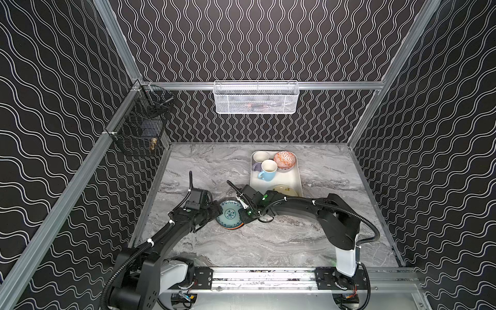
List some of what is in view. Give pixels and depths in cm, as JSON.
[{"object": "lavender mug", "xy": [259, 157], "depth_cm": 107.8}, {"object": "orange patterned bowl", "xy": [284, 160], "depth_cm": 108.6}, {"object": "aluminium base rail", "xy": [239, 281], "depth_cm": 76.3}, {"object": "black wire basket", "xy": [137, 131], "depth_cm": 94.8}]
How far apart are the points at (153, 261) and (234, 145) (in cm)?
88.3
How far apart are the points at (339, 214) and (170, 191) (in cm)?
81.1
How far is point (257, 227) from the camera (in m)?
0.892
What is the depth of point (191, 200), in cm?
69.6
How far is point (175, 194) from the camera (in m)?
1.002
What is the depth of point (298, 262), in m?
0.801
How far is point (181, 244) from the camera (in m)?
0.845
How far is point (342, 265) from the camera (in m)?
0.621
